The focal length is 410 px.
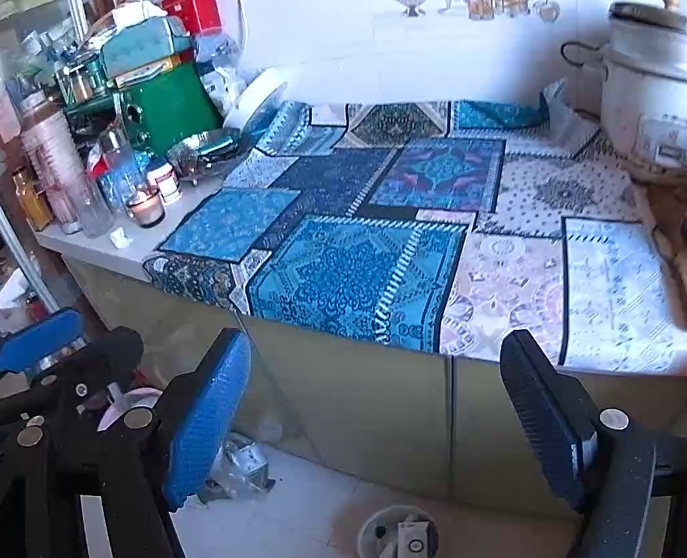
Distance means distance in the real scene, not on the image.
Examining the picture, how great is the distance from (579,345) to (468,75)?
61.2 cm

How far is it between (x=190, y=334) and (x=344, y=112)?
0.587m

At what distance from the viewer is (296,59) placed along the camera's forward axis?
85.6cm

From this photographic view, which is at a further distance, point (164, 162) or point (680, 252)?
point (164, 162)

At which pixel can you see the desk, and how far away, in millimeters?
(81, 243), 743 millimeters

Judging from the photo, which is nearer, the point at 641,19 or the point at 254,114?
the point at 641,19

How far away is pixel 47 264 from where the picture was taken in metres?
1.002

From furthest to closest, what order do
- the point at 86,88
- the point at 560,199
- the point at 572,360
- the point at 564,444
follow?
the point at 86,88, the point at 560,199, the point at 572,360, the point at 564,444

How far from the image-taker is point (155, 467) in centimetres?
6.9

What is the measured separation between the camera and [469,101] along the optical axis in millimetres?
760

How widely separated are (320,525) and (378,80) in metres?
1.109

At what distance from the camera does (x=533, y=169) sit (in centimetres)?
60.7

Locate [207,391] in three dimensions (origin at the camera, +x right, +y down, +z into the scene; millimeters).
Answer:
(-32, 27, 90)

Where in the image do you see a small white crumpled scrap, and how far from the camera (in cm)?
(119,237), 67.2 cm

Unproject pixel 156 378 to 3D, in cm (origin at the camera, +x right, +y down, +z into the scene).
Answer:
(-59.3, 32.7, 117.4)

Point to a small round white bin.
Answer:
(399, 541)

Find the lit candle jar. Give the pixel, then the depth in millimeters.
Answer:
(147, 208), 696 millimeters

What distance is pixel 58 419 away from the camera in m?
0.101

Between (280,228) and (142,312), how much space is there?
44.8cm

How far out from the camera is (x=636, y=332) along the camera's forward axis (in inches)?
13.12

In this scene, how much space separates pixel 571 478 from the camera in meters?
0.064
